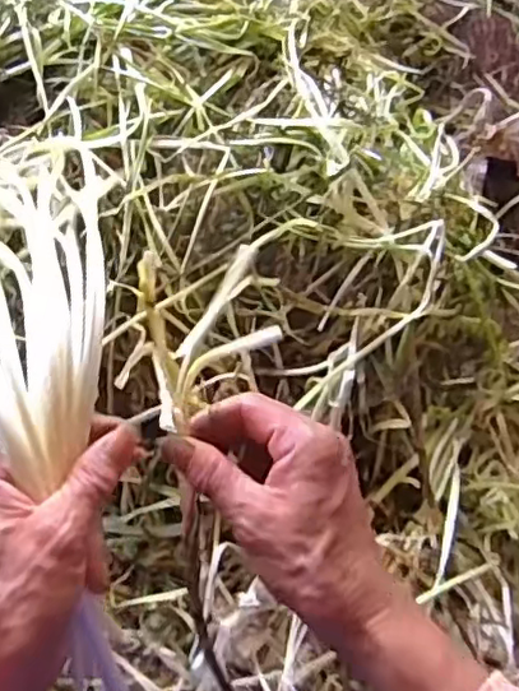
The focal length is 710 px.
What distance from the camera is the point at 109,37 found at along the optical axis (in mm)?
628

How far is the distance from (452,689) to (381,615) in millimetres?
32

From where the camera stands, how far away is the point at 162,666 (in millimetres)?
534

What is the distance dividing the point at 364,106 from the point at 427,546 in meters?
0.419

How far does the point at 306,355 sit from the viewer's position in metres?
0.596

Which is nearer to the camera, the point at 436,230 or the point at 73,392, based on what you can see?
the point at 73,392

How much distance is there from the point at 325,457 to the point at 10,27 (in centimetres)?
54.0

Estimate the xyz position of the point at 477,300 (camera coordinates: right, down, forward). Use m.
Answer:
(0.200, -0.049, 0.712)

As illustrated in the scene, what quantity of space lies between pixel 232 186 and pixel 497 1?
602mm

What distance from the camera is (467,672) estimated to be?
320 millimetres

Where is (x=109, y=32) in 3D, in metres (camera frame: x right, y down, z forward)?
(-0.143, -0.301, 0.628)

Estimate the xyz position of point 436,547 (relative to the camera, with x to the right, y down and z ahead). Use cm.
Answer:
(12.3, 13.9, 58.8)

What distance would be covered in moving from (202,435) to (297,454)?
5.1 centimetres

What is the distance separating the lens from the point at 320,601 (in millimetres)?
320

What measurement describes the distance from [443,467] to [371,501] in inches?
3.04

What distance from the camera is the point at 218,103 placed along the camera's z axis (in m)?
0.642

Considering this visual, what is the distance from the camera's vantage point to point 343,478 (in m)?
0.334

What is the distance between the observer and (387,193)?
2.090 ft

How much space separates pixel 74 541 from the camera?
29.9cm
